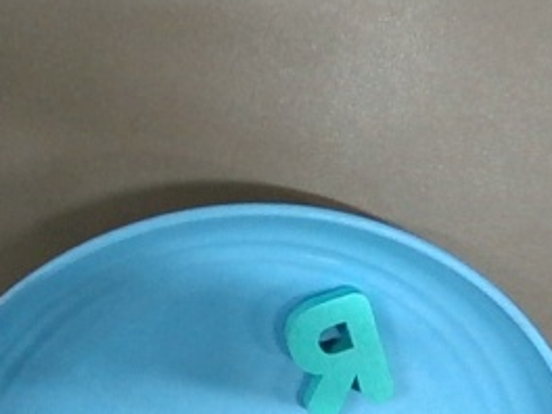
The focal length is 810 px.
Prompt: What's the straight distance from the surface at (x=195, y=241) over to the surface at (x=143, y=93), in inches? Reply in plain English.
Response: From the surface at (x=195, y=241) to the surface at (x=143, y=93) it is 1.7 inches.

Prompt: Give the depth of the surface at (x=132, y=187) relative to the camera. Use inches. Reply in plain English.
Response: The range from the camera to the surface at (x=132, y=187) is 8.7 inches.

Prompt: What's the distance to the surface at (x=195, y=241) from the camera position, in inches? Reply in plain English.
Response: The distance between the lens and the surface at (x=195, y=241) is 8.4 inches.

Prompt: What's the camera depth reading for the surface at (x=272, y=412), in inches? Reply in plain English.
Response: In camera coordinates, the surface at (x=272, y=412) has a depth of 9.2 inches.

Prompt: From where this photo was taken, how far away is the surface at (x=143, y=93), in inches? Reply in plain English.
Response: The picture puts the surface at (x=143, y=93) at a depth of 8.6 inches.

Prompt: From the camera, how far is the surface at (x=90, y=166), in inches? Reply in plain English.
Response: The depth at the surface at (x=90, y=166) is 8.7 inches.

Prompt: Estimate the distance between the camera and the surface at (x=72, y=373). Use inches. Reply in plain English.
Response: The distance between the lens and the surface at (x=72, y=373) is 8.8 inches.

